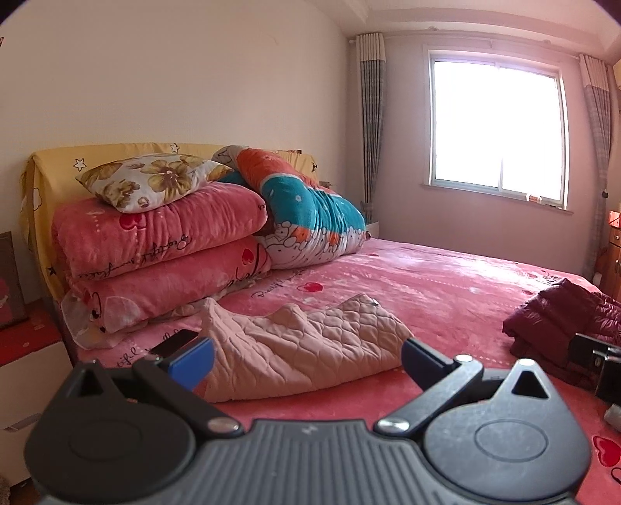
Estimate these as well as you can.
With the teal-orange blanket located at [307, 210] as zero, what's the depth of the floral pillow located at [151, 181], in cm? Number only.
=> -39.6
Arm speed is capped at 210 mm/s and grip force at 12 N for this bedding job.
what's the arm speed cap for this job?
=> The arm speed cap is 210 mm/s.
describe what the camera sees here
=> A bedroom with a pink-covered bed holding folded blankets, a floral pillow and some quilted clothing, with a bright window behind and a dark gripper in the foreground.
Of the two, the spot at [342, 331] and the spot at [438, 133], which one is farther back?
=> spot at [438, 133]
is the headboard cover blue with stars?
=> No, it's yellow with stars.
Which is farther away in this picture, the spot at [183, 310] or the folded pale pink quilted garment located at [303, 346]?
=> spot at [183, 310]
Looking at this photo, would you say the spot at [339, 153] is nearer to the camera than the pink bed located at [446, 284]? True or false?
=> false
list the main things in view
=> bed, folded blankets, floral pillow, quilted garment, dark red garment, curtains, window, gripper
